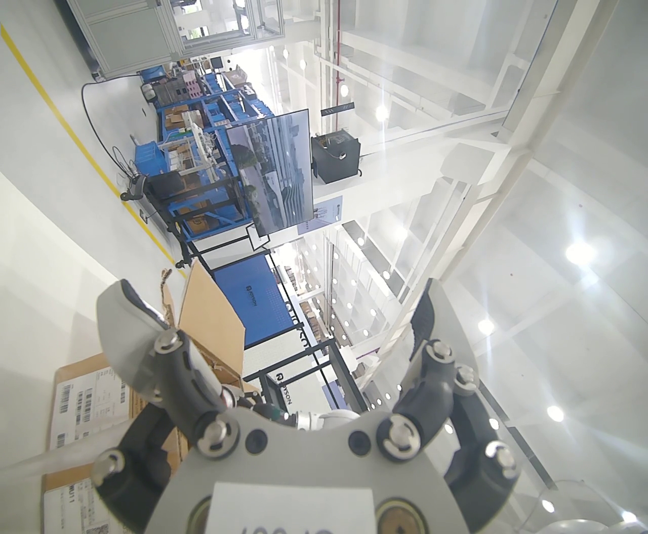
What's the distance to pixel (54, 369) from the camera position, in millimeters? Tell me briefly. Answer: In this image, the depth of pixel (54, 369) is roughly 281 mm.
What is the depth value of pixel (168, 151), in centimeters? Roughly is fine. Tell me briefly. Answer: Measured from the camera, pixel (168, 151) is 314 cm away.
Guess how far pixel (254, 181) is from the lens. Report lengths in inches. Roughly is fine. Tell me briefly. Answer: The distance between the lens and pixel (254, 181) is 104 in.
